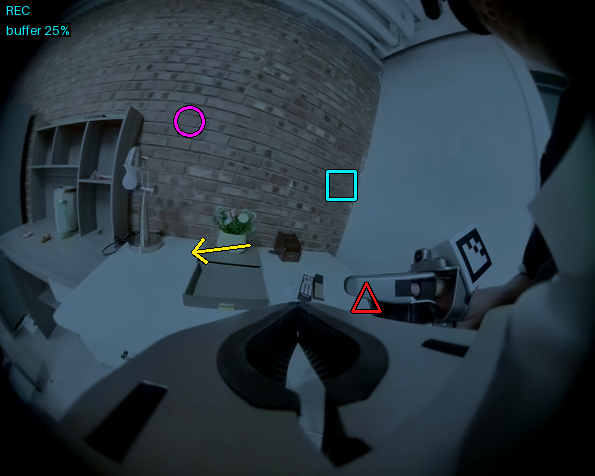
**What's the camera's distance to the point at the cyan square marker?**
About 924 mm

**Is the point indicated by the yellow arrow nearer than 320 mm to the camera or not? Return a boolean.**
False

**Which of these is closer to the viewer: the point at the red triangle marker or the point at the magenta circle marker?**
The point at the red triangle marker

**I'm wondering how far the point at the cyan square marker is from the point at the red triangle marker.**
About 925 mm

